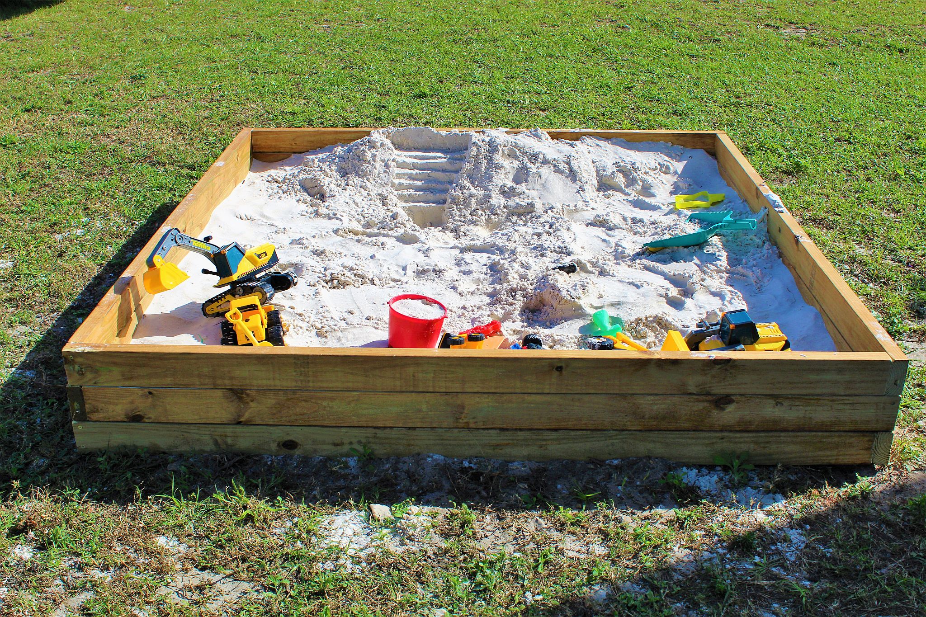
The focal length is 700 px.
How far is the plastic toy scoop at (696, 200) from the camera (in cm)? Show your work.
Edges: (675, 201), (724, 197)
True span: about 26.9 cm
Span in the image = sqrt((724 - 675)^2 + (201 - 197)^2) = 49 px
Distance from the camera = focal length * true span / span in the image = 700 * 26.9 / 49 = 384.3 cm
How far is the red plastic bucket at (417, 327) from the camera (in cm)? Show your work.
Edges: (388, 316), (446, 316)
True span: about 21.5 cm
Span in the image = 446 - 388 = 58 px
Distance from the camera = focal length * true span / span in the image = 700 * 21.5 / 58 = 259.5 cm
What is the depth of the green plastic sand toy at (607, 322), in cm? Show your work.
Edges: (591, 322), (624, 322)
True span: about 12.9 cm
Span in the image = 624 - 591 = 33 px
Distance from the camera = focal length * true span / span in the image = 700 * 12.9 / 33 = 273.6 cm
